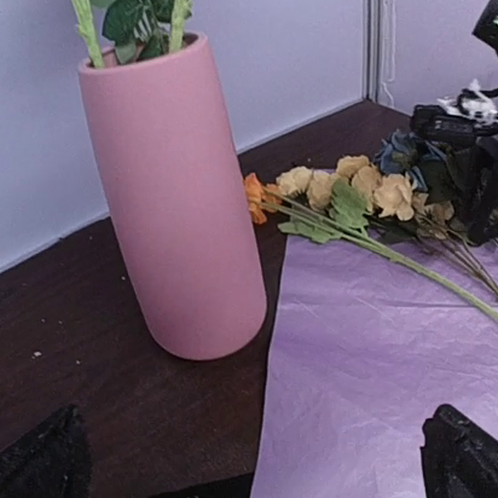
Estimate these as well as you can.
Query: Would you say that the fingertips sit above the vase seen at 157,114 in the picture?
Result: no
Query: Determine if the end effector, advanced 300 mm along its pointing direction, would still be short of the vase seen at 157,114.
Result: no
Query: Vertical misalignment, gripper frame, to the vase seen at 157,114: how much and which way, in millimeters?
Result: up 51 mm
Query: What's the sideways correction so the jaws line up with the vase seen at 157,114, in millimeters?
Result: left 58 mm
